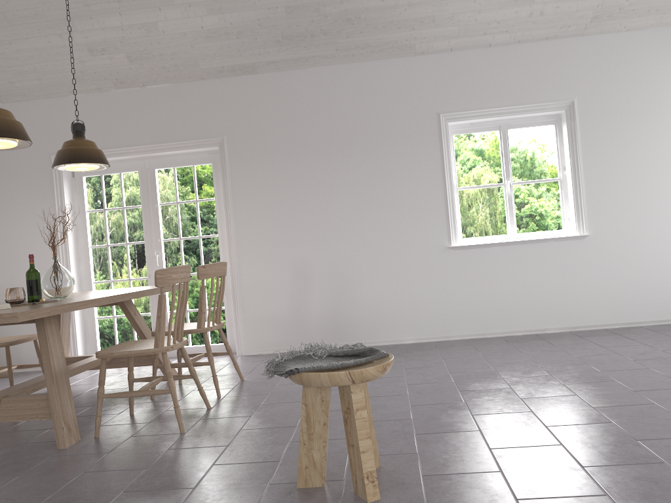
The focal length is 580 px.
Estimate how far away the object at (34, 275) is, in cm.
361.0
